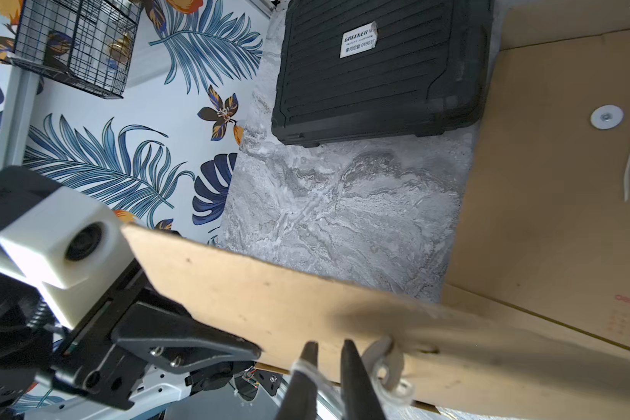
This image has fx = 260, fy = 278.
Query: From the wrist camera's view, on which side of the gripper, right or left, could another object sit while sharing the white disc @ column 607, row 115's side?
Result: right
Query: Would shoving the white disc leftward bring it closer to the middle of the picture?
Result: yes
